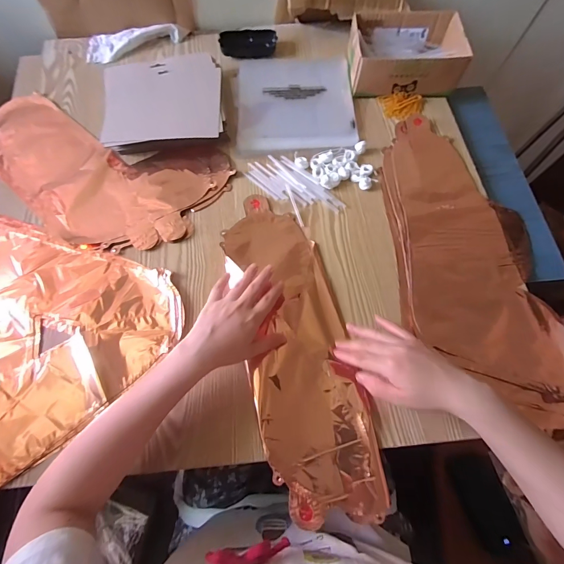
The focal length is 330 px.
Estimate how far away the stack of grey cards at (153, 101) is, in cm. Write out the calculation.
Edge pixels: (104, 101), (220, 101)
Physical span ~ 20.1 cm
Span in pixels = 220 - 104 = 116 px
Depth = focal length * physical span / span in pixels = 330 * 20.1 / 116 = 57.2 cm
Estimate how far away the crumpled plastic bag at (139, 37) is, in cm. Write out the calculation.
Edge pixels: (86, 52), (189, 32)
Physical span ~ 20.3 cm
Span in pixels = sqrt((189 - 86)**2 + (52 - 32)**2) = 105 px
Depth = focal length * physical span / span in pixels = 330 * 20.3 / 105 = 63.8 cm
